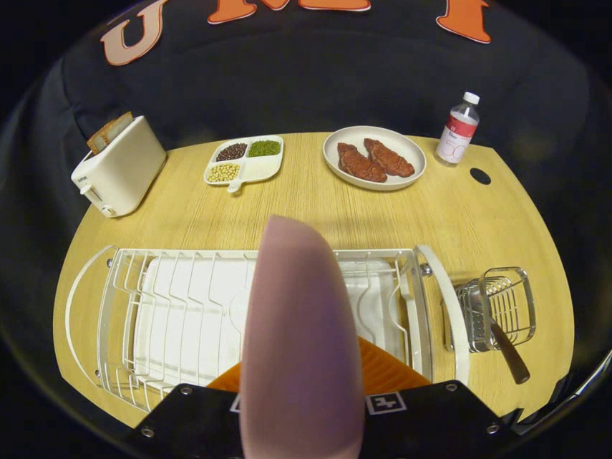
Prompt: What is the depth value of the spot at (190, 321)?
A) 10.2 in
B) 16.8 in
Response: A

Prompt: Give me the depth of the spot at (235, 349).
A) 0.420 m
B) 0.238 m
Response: B

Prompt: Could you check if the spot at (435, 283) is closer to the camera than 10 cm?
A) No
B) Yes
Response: A

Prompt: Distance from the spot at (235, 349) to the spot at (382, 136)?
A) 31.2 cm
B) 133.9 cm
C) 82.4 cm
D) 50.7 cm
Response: D

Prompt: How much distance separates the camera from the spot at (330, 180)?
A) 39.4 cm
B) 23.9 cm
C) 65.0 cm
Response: A

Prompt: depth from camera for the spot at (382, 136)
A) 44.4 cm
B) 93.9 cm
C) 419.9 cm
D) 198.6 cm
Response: A

